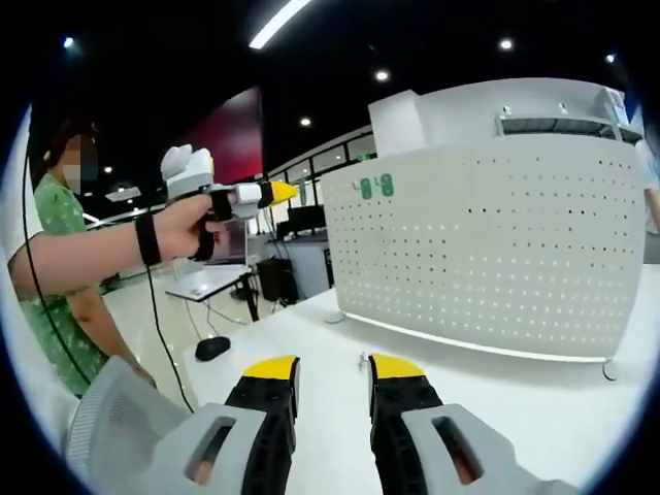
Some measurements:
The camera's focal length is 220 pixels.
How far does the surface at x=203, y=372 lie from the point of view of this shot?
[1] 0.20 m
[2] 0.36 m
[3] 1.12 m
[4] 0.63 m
[2]

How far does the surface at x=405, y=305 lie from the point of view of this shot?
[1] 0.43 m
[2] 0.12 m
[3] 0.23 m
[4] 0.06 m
[1]

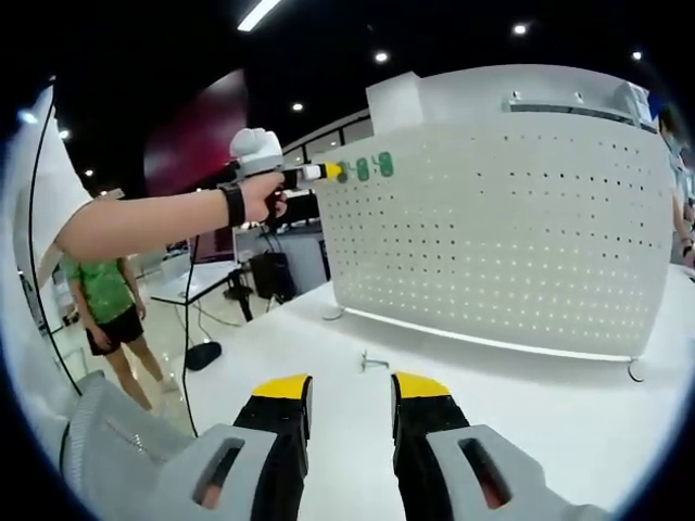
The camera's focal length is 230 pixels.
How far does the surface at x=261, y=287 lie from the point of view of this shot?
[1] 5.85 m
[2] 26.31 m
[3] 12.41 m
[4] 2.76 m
[4]

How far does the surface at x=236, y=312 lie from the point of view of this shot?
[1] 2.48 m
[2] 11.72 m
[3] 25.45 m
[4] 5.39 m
[1]

